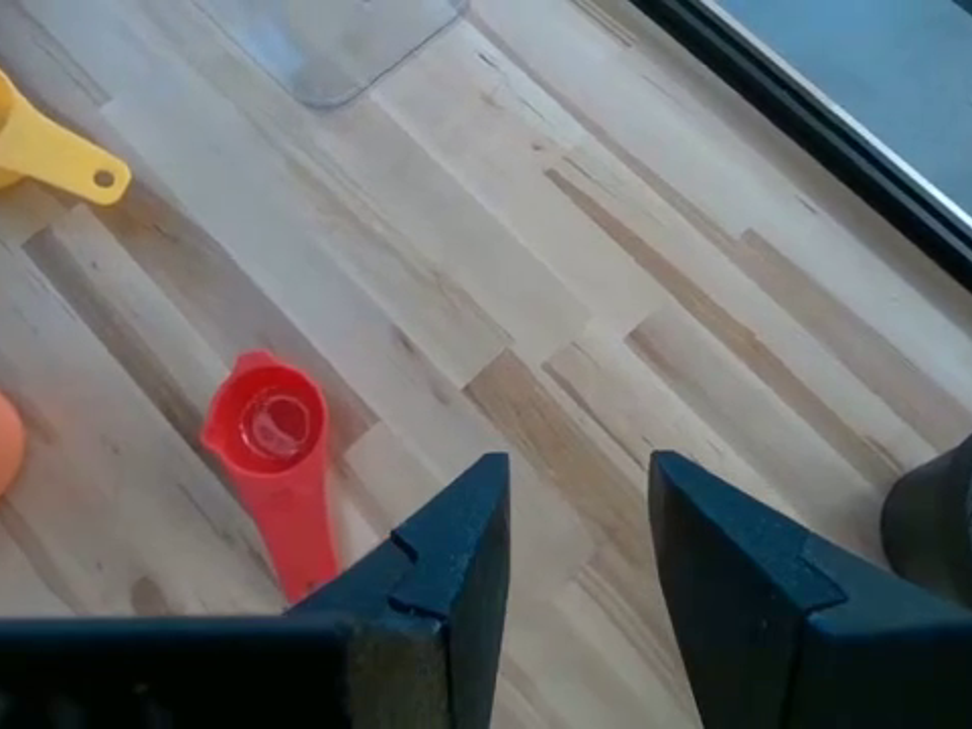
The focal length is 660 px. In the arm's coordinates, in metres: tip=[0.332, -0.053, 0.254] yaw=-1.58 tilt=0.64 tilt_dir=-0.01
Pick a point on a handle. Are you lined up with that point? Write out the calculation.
Handle: at (41, 150)
Where the gripper would land if lowered vertically: (547, 533)
Error right in the picture ≈ -0.288 m
Error up in the picture ≈ 0.208 m
Picture right, in the arm's axes = (cos(yaw), sin(yaw)) = (cos(-1.58), sin(-1.58)) = (-0.009, -1.000)
Picture up, in the arm's axes = (-sin(yaw), cos(yaw)) = (1.000, -0.009)
Move = error right × picture right + error up × picture up = -0.288 × (-0.009, -1.000) + 0.208 × (1.000, -0.009) = (0.211, 0.286) m
Goal = tip + move = (0.332, -0.053) + (0.211, 0.286) = (0.543, 0.233) m
Length of the move = √(0.211² + 0.286²) = 0.355 m
Lined up (within 0.02 m)? 0.355 ≥ 0.02, so no
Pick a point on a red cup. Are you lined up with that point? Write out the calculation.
Red cup: at (266, 418)
Where the gripper would land if lowered vertically: (547, 533)
Error right in the picture ≈ -0.157 m
Error up in the picture ≈ 0.062 m
Picture right, in the arm's axes = (cos(yaw), sin(yaw)) = (cos(-1.58), sin(-1.58)) = (-0.009, -1.000)
Picture up, in the arm's axes = (-sin(yaw), cos(yaw)) = (1.000, -0.009)
Move = error right × picture right + error up × picture up = -0.157 × (-0.009, -1.000) + 0.062 × (1.000, -0.009) = (0.063, 0.156) m
Goal = tip + move = (0.332, -0.053) + (0.063, 0.156) = (0.395, 0.103) m
Length of the move = √(0.063² + 0.156²) = 0.168 m
Lined up (within 0.02 m)? 0.168 ≥ 0.02, so no
